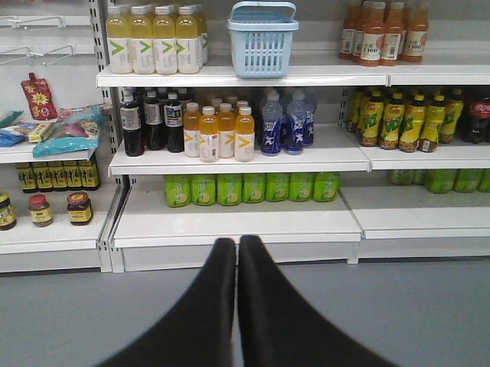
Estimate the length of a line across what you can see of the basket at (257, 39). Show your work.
Real span ≈ 17.7 cm
Endpoints: (230, 39), (292, 39)
Span in the image = 292 - 230 = 62 px
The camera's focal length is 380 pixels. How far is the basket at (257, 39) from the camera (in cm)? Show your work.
Distance = focal length * real span / span in the image = 380 * 17.7 / 62 = 108.5 cm
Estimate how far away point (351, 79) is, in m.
1.168
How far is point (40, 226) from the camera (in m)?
1.369
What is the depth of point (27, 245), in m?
1.293
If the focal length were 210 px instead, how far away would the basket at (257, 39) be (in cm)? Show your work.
Distance = focal length * real span / span in the image = 210 * 17.7 / 62 = 60.0 cm
